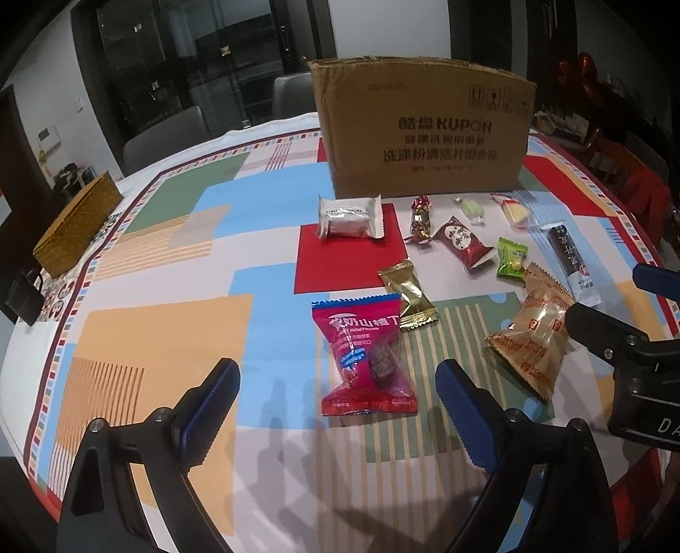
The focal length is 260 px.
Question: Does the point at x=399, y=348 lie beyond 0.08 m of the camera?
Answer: Yes

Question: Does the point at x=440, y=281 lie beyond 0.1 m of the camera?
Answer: Yes

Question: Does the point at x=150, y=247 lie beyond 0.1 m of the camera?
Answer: Yes

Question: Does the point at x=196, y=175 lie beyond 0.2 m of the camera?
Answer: Yes

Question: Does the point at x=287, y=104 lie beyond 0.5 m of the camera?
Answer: Yes

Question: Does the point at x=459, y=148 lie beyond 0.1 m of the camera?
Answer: Yes

